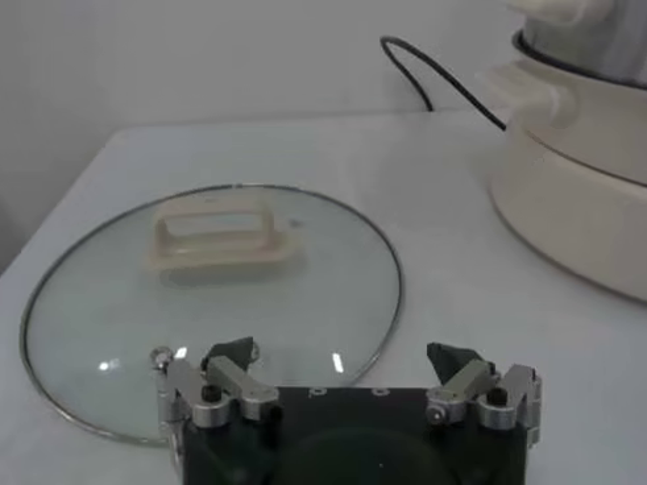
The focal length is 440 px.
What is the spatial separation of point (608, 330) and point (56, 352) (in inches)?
14.47

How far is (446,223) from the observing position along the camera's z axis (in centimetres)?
40.4

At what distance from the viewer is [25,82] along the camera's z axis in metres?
0.541

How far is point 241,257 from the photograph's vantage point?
316mm

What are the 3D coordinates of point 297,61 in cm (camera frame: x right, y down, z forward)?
(-3.5, -23.8, 57.4)

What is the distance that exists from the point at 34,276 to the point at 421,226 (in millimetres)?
331

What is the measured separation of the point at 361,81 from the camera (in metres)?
0.601

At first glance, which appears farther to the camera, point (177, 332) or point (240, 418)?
point (177, 332)

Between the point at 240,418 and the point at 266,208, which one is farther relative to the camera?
the point at 266,208

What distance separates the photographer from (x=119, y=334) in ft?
0.949

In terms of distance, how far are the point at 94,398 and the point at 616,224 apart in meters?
0.349

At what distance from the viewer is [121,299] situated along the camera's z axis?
316 millimetres

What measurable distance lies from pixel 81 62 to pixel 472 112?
53.1 centimetres

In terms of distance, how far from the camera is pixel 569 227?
32.0 cm

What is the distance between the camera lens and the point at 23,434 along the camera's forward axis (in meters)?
0.233

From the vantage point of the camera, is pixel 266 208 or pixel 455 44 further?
pixel 455 44

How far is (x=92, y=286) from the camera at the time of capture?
329 millimetres

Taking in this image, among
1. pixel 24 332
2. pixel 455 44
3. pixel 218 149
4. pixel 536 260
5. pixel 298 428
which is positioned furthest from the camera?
pixel 455 44

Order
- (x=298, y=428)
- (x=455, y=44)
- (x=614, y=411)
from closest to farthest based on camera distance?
1. (x=298, y=428)
2. (x=614, y=411)
3. (x=455, y=44)

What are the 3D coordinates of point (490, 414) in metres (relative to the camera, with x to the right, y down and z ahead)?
(0.057, 0.059, 0.148)

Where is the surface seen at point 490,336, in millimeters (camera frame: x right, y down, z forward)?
(112, 63, 292)

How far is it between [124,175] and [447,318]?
0.379 m

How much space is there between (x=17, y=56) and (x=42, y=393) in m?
0.469
